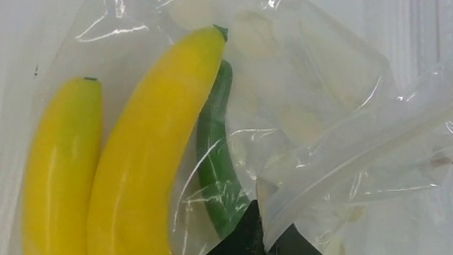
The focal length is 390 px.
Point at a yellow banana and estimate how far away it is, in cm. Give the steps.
Position in the image: (63, 157)
Opposite edges: (26, 172), (92, 178)
Apparent span = √((92 - 26)² + (178 - 172)²) = 66 px
True span ≈ 2.8 cm
Distance from the camera = focal length · true span / apparent span = 390 · 2.8 / 66 = 16.5 cm
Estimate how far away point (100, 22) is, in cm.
23.1
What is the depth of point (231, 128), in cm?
25.0
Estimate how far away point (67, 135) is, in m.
0.172
